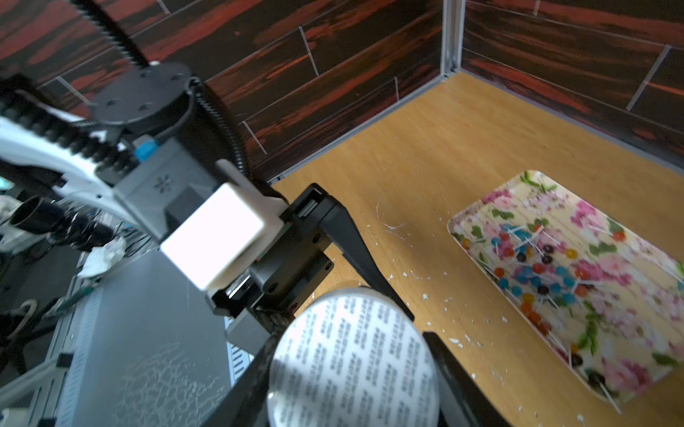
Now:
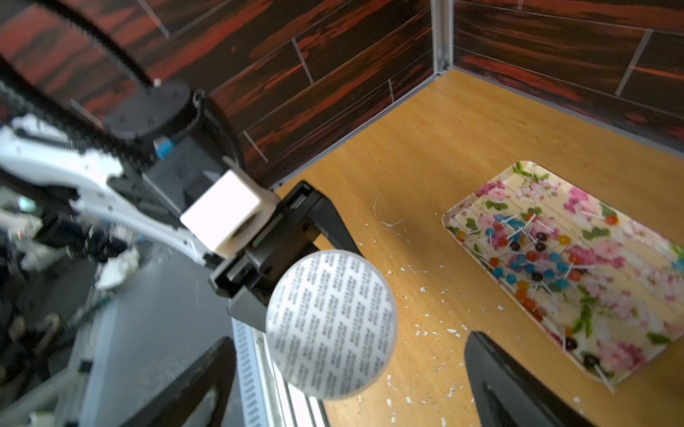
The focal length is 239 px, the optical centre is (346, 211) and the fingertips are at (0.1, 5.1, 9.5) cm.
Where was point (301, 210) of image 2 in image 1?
[312, 220]
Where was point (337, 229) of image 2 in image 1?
[355, 245]
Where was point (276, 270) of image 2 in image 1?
[281, 285]
